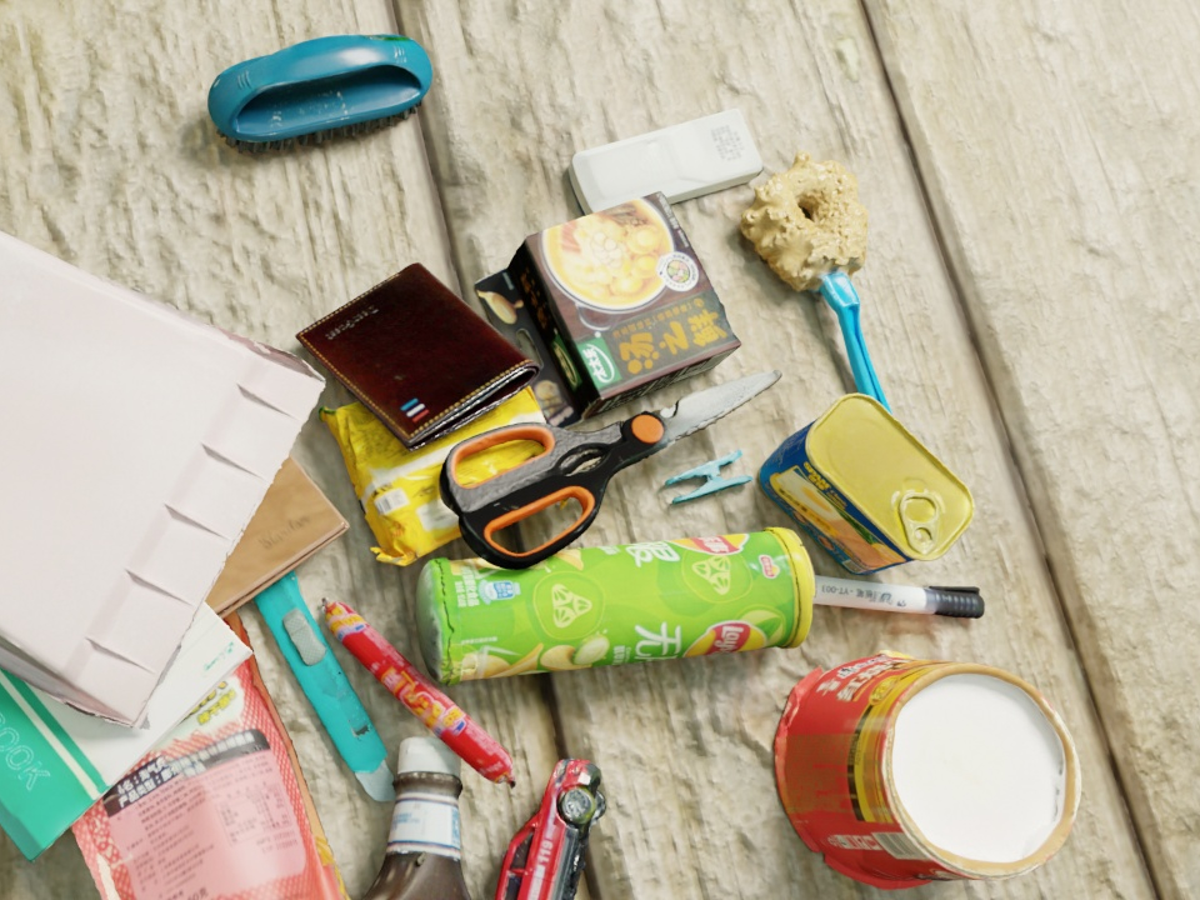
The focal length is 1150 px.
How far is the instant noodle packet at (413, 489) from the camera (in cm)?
68.0
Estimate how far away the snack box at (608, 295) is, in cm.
71.5
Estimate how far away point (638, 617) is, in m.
0.619
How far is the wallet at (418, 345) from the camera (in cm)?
67.7
